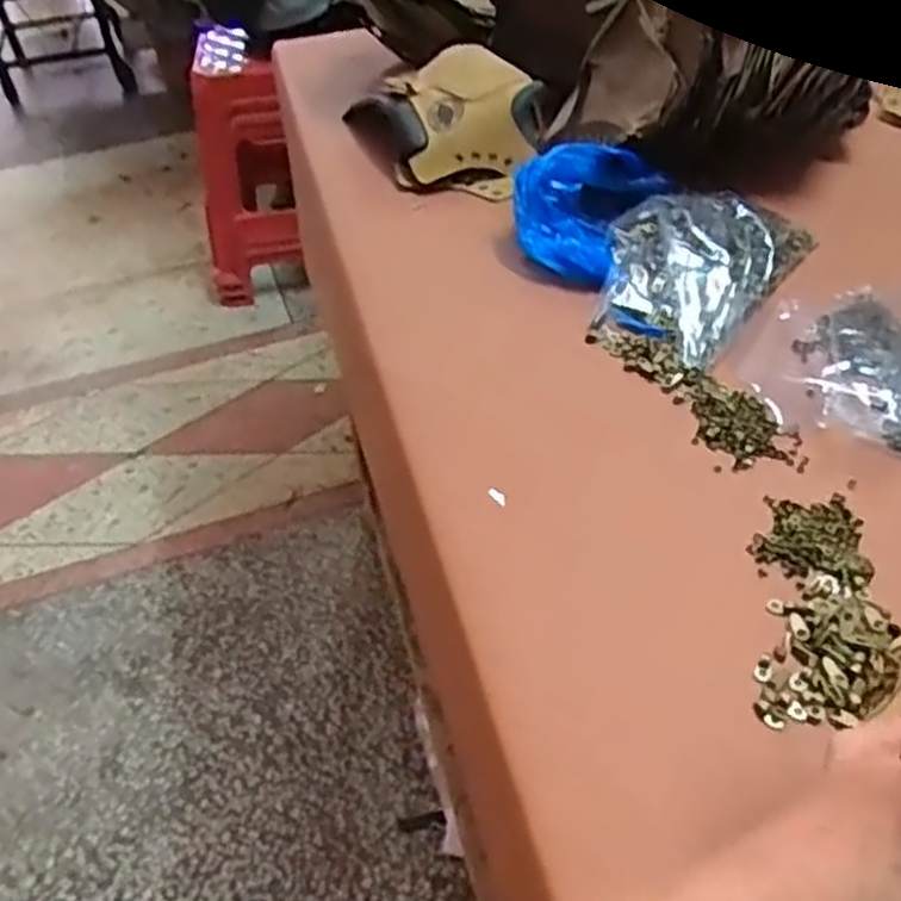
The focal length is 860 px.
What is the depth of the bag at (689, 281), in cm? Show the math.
Opposite edges: (612, 224), (774, 290)
Actual size ≈ 14.2 cm
Size in pixels = √((774 − 612)² + (290 − 224)²) = 175 px
Depth = focal length × actual size / size in pixels = 860 × 14.2 / 175 = 69.8 cm
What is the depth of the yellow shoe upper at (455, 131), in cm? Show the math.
Opposite edges: (342, 118), (540, 118)
Actual size ≈ 20.1 cm
Size in pixels = 540 − 342 = 198 px
Depth = focal length × actual size / size in pixels = 860 × 20.1 / 198 = 87.3 cm
